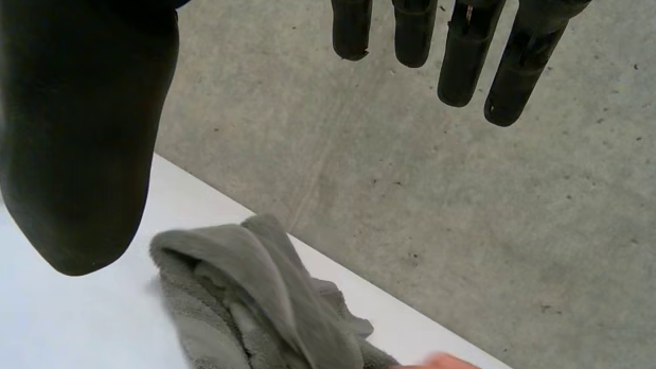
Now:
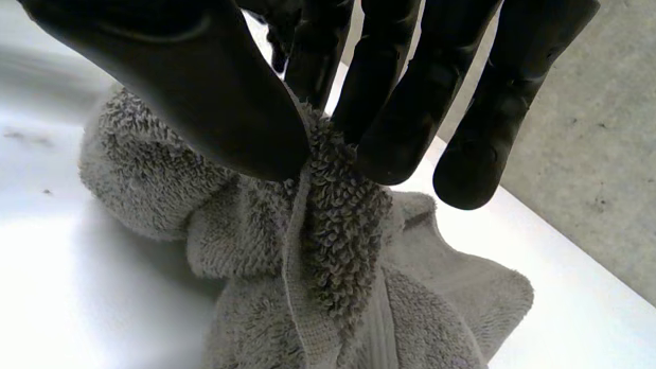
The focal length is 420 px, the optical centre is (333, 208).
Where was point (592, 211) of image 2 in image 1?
[408, 266]
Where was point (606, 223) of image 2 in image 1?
[422, 275]
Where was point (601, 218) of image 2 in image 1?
[417, 271]
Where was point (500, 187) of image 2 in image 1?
[322, 255]
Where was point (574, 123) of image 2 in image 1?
[375, 184]
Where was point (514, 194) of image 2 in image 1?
[337, 260]
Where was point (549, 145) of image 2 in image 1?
[358, 207]
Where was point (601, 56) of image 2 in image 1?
[384, 119]
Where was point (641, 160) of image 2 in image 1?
[437, 212]
